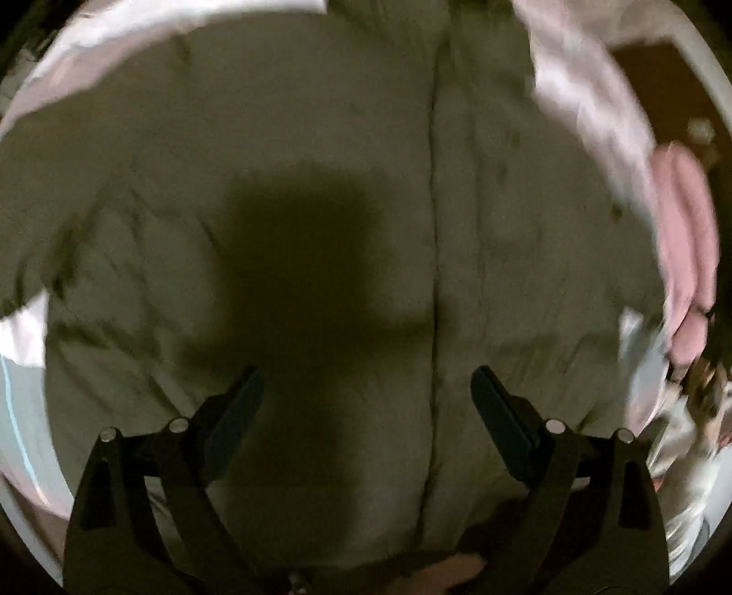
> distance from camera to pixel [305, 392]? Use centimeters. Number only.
17.0
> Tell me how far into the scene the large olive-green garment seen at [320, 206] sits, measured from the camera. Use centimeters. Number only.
17.9
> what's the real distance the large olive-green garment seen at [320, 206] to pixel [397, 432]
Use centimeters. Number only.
17.0
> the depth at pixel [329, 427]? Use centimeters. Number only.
17.4
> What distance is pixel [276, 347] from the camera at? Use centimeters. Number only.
16.4
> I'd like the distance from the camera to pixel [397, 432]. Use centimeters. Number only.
18.7
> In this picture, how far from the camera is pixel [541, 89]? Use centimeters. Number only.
30.0
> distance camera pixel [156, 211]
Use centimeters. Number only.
13.7
